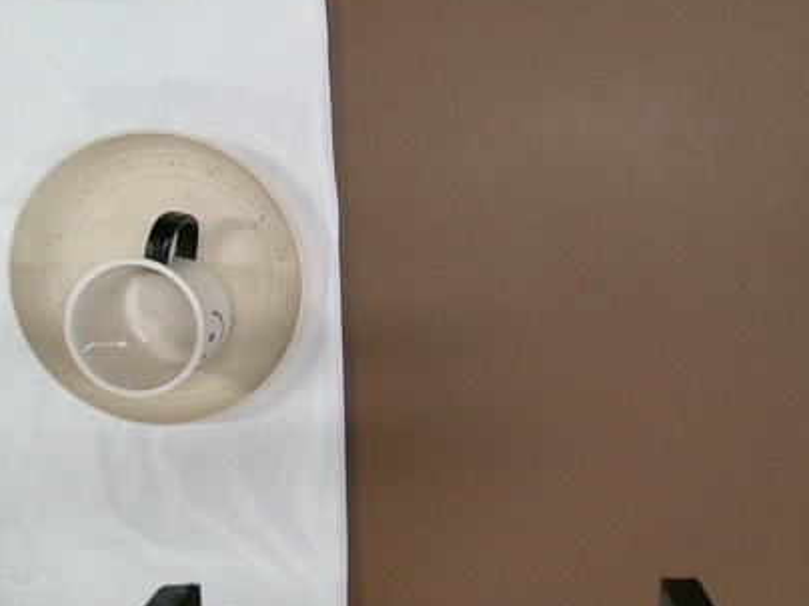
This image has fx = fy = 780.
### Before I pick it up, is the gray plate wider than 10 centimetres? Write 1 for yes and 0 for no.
1

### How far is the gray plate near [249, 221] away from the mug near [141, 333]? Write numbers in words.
Thirteen centimetres.

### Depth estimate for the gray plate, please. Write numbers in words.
Sixty centimetres.

